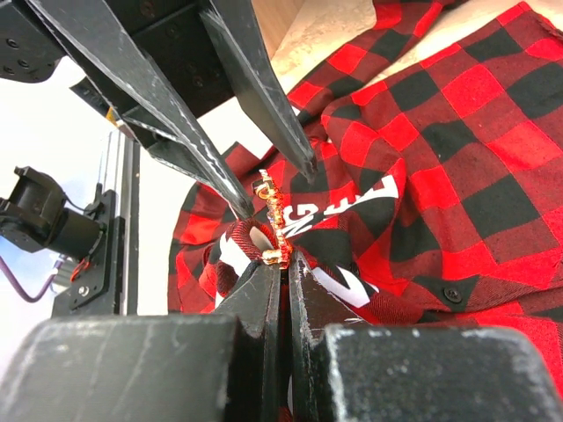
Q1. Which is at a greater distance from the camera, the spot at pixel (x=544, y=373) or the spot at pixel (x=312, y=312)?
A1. the spot at pixel (x=312, y=312)

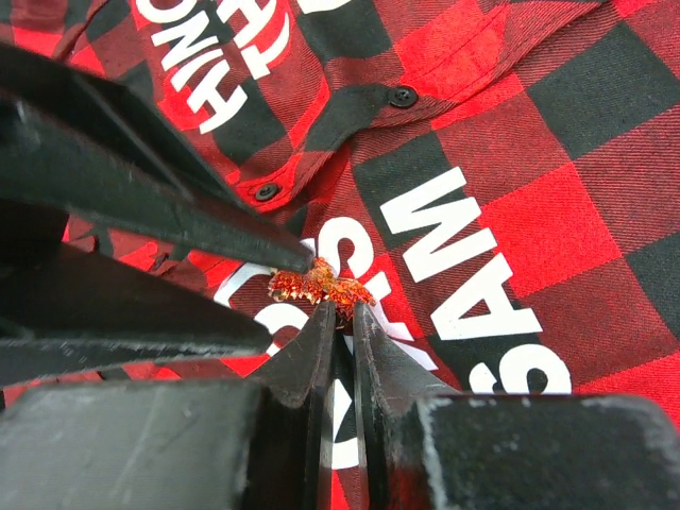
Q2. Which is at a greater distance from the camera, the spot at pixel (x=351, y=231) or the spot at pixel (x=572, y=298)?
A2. the spot at pixel (x=351, y=231)

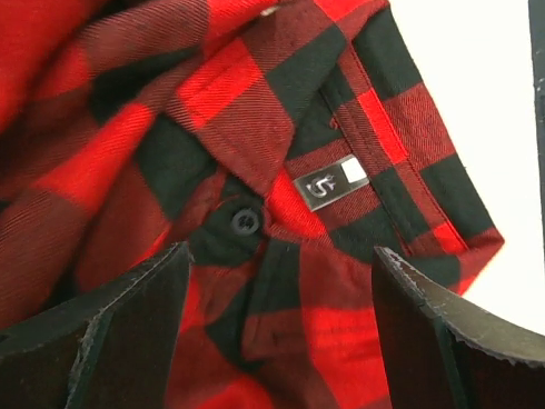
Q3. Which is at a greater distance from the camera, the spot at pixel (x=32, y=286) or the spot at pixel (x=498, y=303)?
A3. the spot at pixel (x=498, y=303)

